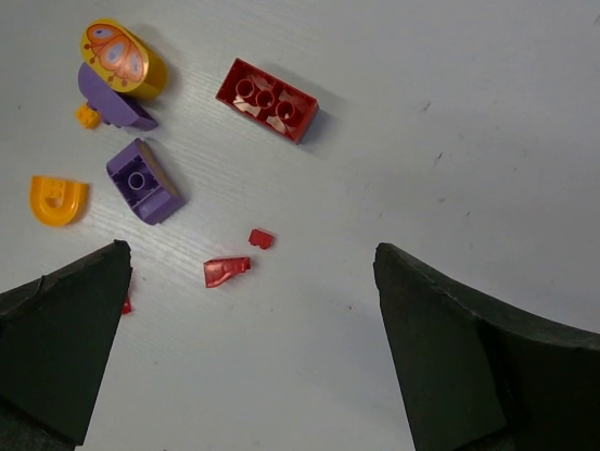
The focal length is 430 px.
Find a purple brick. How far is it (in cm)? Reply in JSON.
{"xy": [135, 173], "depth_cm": 31.9}
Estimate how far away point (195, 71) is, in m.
0.331
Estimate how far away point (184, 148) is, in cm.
33.4
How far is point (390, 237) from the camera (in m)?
0.303
